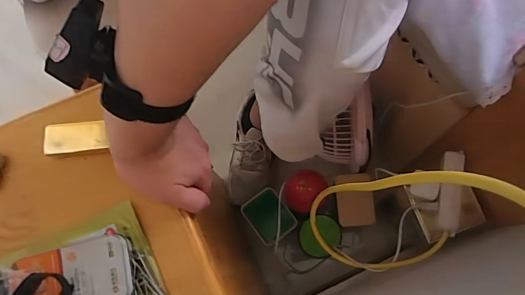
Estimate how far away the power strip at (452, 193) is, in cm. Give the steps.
Opposite edges: (456, 151), (449, 236)
Real span ≈ 12.7 cm
Span in the image = √((456 − 449)² + (236 − 151)²) = 85 px
Focal length ≈ 360 px
Depth = focal length × real span ÷ span in the image = 360 × 12.7 ÷ 85 = 53.8 cm
